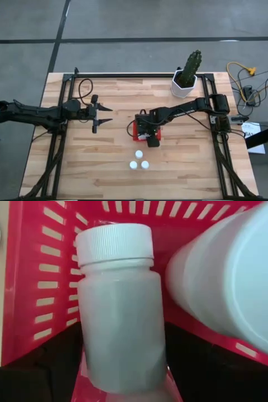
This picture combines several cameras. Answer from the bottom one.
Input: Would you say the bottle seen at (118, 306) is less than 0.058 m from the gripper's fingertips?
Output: Yep
